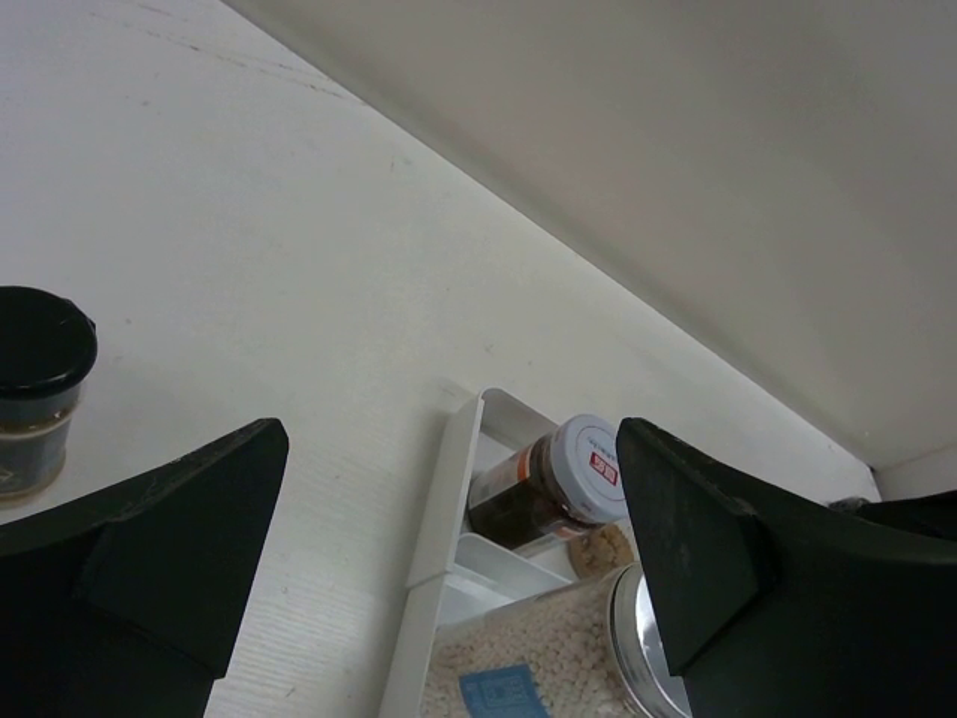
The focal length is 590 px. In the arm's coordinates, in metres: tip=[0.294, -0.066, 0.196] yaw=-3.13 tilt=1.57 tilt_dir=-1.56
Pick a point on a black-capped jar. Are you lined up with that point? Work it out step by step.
Black-capped jar: pixel (38, 386)
Where the gripper would land, going straight down: (221, 613)
Gap right in the picture ≈ -0.095 m
Gap up in the picture ≈ 0.024 m
Picture right, in the arm's axes = (cos(yaw), sin(yaw)) = (cos(-3.13), sin(-3.13)) = (-1.000, -0.012)
Picture up, in the arm's axes = (-sin(yaw), cos(yaw)) = (0.012, -1.000)
Move = gap right * picture right + gap up * picture up = -0.095 * (-1.000, -0.012) + 0.024 * (0.012, -1.000) = (0.095, -0.023) m
Goal = tip + move = (0.294, -0.066) + (0.095, -0.023) = (0.389, -0.089) m
Distance to move = sqrt(0.095^2 + (-0.023)^2) = 0.098 m
Lined up (within 0.02 m)? 0.098 >= 0.02, so no
